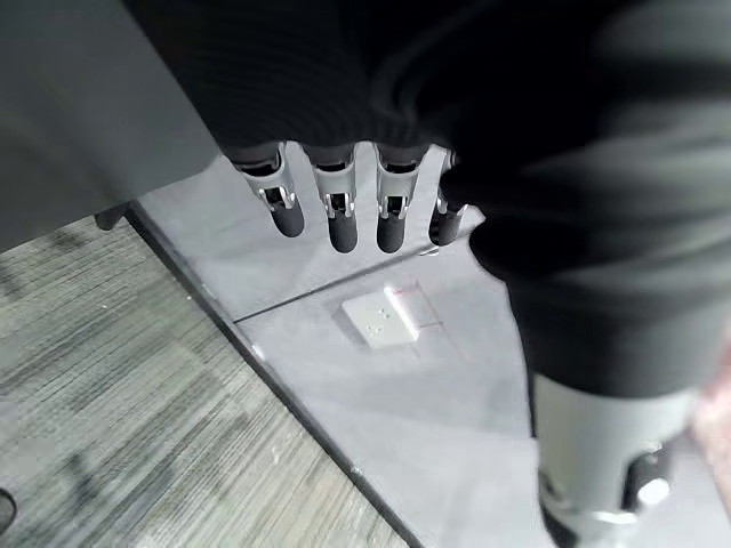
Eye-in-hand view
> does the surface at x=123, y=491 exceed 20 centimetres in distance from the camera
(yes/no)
yes
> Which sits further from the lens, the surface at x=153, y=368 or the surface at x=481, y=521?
the surface at x=481, y=521
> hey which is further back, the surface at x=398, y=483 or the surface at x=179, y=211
the surface at x=398, y=483
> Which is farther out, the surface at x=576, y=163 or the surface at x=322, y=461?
the surface at x=322, y=461
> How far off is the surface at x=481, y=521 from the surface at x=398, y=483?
18.3 centimetres
